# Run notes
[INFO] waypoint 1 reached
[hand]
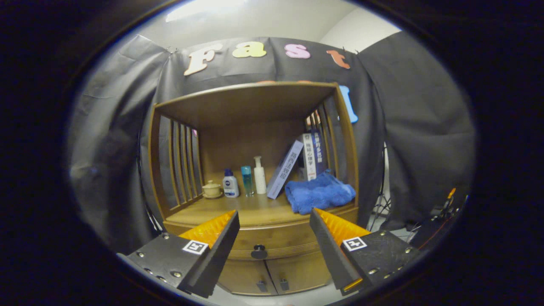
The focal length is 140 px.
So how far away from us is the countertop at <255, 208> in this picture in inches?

15.7 inches

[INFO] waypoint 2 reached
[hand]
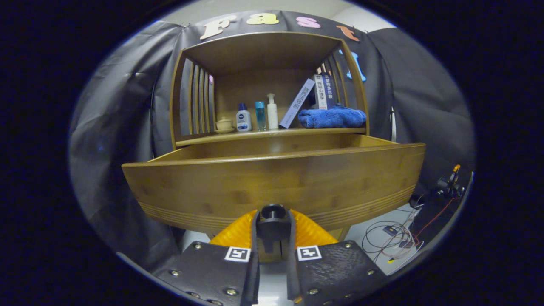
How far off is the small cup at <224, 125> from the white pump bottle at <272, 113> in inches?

8.9 inches

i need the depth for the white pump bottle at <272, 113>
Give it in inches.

24.1 inches

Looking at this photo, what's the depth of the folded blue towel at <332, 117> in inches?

13.1 inches

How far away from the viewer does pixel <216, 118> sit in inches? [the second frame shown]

25.8 inches

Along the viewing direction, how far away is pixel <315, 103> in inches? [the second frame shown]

20.3 inches

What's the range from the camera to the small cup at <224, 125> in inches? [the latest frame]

22.6 inches

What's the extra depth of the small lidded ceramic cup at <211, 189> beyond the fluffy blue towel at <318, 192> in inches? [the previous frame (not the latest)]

8.4 inches

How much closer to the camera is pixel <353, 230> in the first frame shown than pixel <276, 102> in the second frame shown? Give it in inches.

22.4 inches

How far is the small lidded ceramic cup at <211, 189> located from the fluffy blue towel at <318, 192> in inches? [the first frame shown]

17.3 inches

